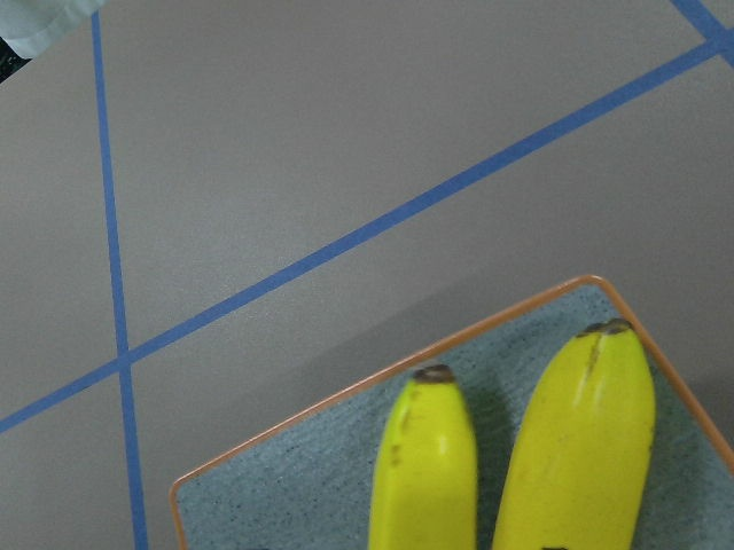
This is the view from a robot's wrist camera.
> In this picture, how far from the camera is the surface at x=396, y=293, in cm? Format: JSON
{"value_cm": 30.0}
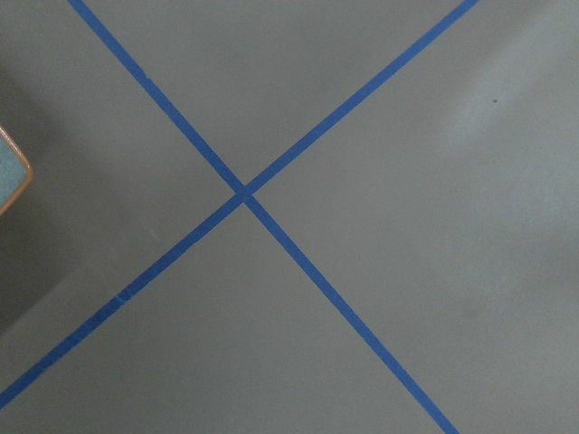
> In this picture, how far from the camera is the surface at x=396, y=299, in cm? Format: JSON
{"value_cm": 38.7}
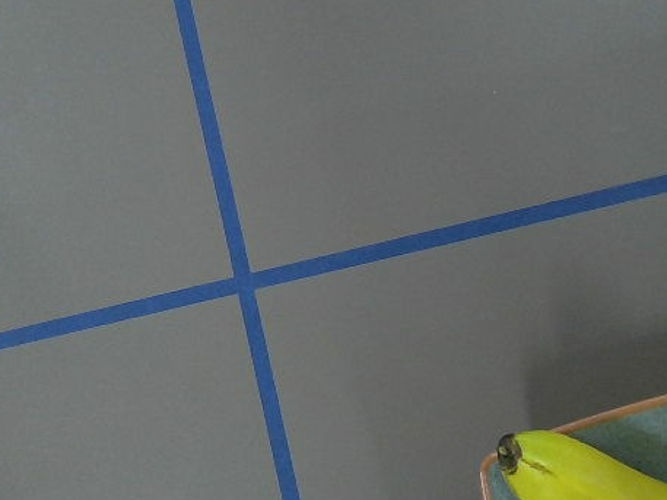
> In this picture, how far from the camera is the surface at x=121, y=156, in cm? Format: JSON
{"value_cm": 41.7}
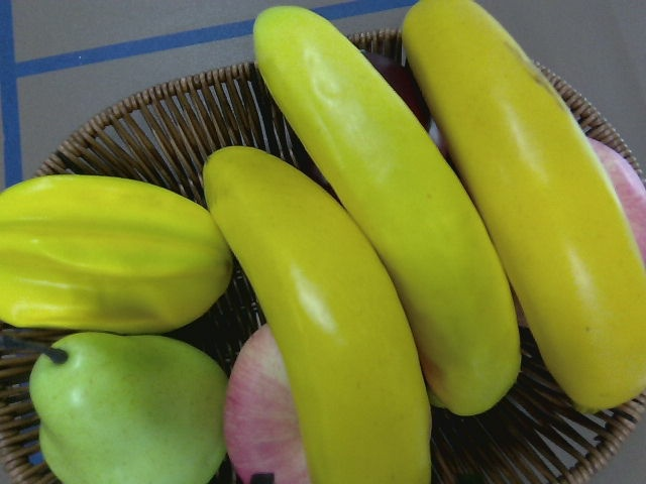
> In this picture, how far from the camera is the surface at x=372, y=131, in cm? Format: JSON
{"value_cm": 14.2}
